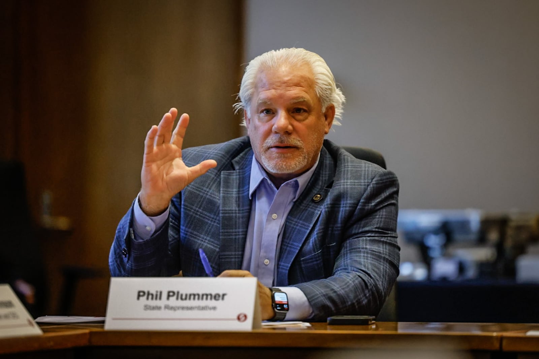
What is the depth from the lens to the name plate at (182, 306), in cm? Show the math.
Edges: (107, 303), (258, 303)
Real size across the line of sight ≈ 25.5 cm
Size in pixels = 258 − 107 = 151 px
Focal length ≈ 2780 px
Distance from the camera = focal length × real size / size in pixels = 2780 × 25.5 / 151 = 469.5 cm
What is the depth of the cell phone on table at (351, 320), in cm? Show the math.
Edges: (326, 320), (375, 320)
Real size across the line of sight ≈ 8.4 cm
Size in pixels = 375 − 326 = 49 px
Distance from the camera = focal length × real size / size in pixels = 2780 × 8.4 / 49 = 476.6 cm
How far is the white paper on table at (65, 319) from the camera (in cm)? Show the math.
Edges: (35, 320), (105, 319)
Real size across the line of sight ≈ 12.2 cm
Size in pixels = √((105 − 35)² + (320 − 319)²) = 70 px
Distance from the camera = focal length × real size / size in pixels = 2780 × 12.2 / 70 = 484.5 cm
